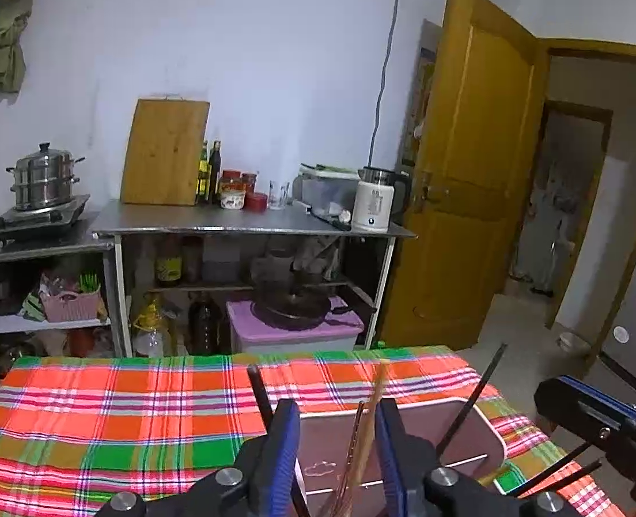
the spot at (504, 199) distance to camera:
170.2 centimetres.
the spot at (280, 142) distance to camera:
153.6 centimetres.
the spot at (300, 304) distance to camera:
140.5 centimetres.
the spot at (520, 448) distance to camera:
35.1 centimetres.
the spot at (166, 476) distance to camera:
26.9 centimetres.
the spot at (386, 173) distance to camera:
128.9 centimetres.
